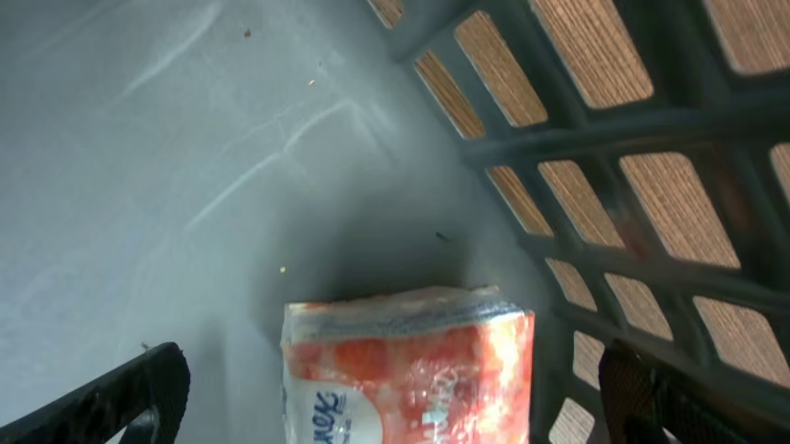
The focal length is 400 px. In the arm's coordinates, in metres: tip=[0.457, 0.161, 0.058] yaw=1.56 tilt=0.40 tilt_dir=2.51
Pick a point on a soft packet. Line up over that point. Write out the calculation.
Soft packet: at (407, 363)
Spot straight below the gripper: (387, 355)
Error right in the image ≈ 0.005 m
Error up in the image ≈ -0.002 m
Image right, in the arm's axes = (cos(yaw), sin(yaw)) = (cos(1.56), sin(1.56)) = (0.011, 1.000)
Image up, in the arm's axes = (-sin(yaw), cos(yaw)) = (-1.000, 0.011)
Move = error right × image right + error up × image up = 0.005 × (0.011, 1.000) + (-0.002) × (-1.000, 0.011) = (0.002, 0.005) m
New position = tip + move = (0.457, 0.161) + (0.002, 0.005) = (0.459, 0.166) m
Length of the move = √(0.002² + 0.005²) = 0.005 m
Lined up already (within 0.02 m)? 0.005 < 0.02, so yes
